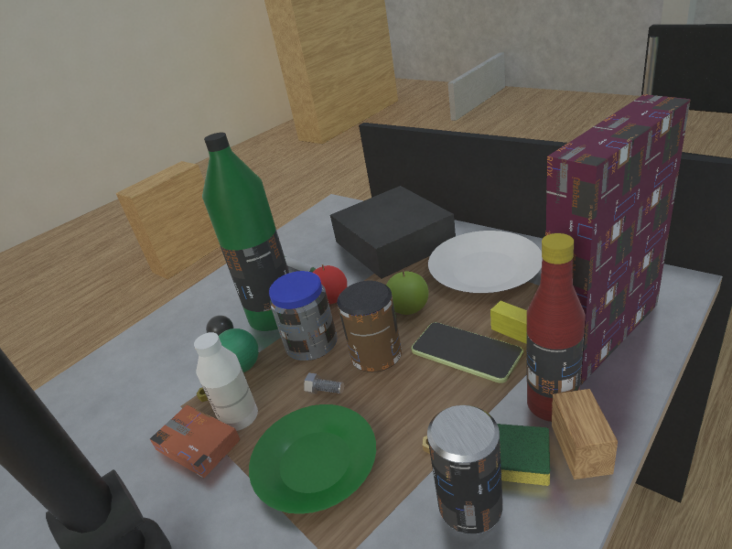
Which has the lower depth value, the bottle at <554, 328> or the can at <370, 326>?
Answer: bottle
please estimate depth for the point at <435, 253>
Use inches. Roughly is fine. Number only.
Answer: 37
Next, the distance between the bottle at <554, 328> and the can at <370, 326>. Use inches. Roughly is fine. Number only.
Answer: 9
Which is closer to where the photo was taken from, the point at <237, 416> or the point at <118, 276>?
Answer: point at <237, 416>
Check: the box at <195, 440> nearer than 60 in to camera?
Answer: yes
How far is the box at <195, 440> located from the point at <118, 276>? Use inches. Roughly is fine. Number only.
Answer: 89
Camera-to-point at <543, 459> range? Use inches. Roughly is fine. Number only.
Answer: 23
